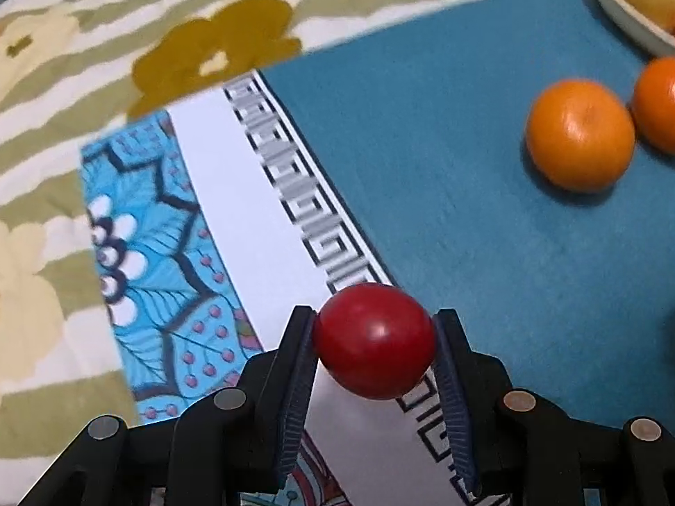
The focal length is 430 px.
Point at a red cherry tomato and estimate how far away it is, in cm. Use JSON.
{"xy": [372, 336], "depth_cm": 10.2}
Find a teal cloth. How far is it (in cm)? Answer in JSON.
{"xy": [592, 301], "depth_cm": 18.2}
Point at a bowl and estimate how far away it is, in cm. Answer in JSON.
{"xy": [639, 28], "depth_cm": 25.3}
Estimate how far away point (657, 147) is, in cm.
21.9
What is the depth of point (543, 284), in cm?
18.7
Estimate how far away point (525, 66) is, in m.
0.262
